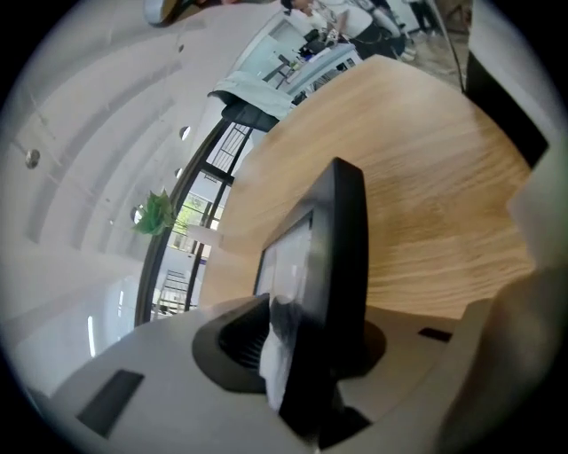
Point (x=243, y=263) is how far from the camera? Use cm.
Answer:
29.0cm
I'd like the distance from the camera to point (x=372, y=205). Use cm.
Answer:
13.1cm
Point (x=177, y=254) vs point (x=251, y=229), which is nearer the lens?
Answer:
Point (x=251, y=229)
distance from camera to point (x=233, y=252)? Use cm.
Answer:
35.3cm
Range to point (x=207, y=125)? Use cm.
Answer:
398.8cm
